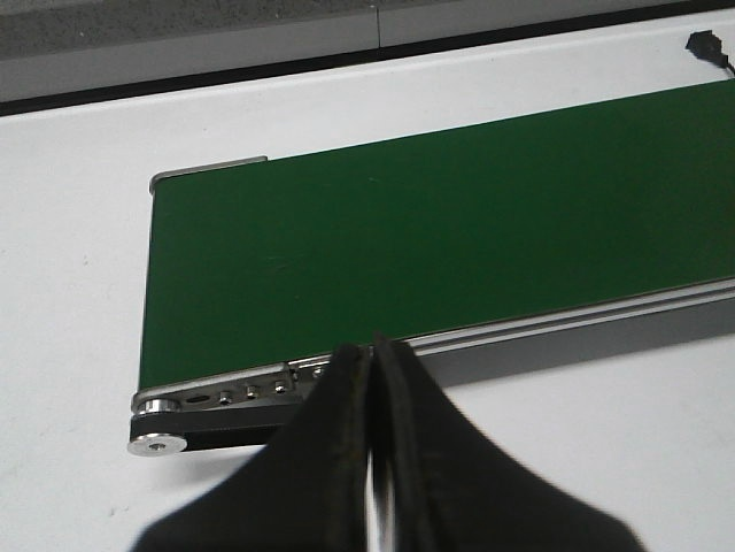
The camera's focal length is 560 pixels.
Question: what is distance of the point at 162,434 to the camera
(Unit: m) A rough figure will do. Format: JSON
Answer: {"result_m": 0.28}

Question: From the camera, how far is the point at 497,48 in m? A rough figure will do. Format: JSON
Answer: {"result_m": 0.55}

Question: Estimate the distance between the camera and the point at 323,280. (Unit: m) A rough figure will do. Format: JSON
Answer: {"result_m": 0.32}

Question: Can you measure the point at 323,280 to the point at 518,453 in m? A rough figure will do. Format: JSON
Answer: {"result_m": 0.15}

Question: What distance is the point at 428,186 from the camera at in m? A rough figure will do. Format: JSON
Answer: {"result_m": 0.36}

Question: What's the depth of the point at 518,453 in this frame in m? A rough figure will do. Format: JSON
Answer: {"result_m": 0.33}

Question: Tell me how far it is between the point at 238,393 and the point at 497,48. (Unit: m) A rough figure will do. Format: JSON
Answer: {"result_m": 0.42}

